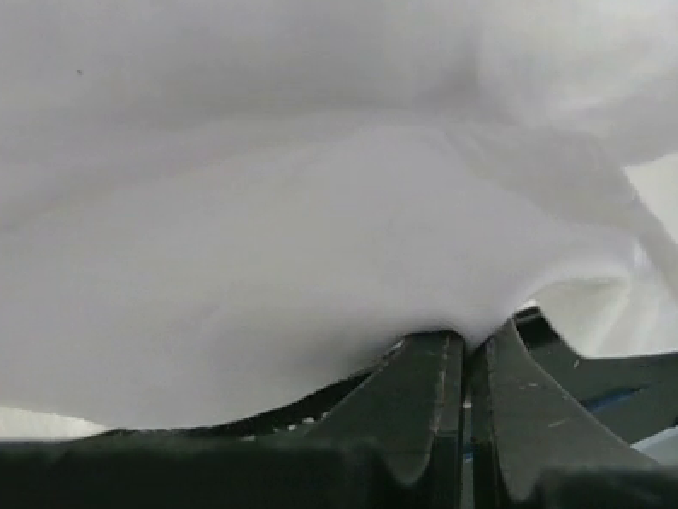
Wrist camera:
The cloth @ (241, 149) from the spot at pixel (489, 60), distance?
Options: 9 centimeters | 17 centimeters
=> 9 centimeters
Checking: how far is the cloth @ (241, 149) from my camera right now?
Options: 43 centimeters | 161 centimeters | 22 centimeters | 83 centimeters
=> 22 centimeters
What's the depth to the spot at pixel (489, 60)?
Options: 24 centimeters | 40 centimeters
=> 24 centimeters
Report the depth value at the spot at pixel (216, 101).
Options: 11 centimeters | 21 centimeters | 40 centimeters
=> 21 centimeters
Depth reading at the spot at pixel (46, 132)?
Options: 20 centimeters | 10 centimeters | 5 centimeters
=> 20 centimeters
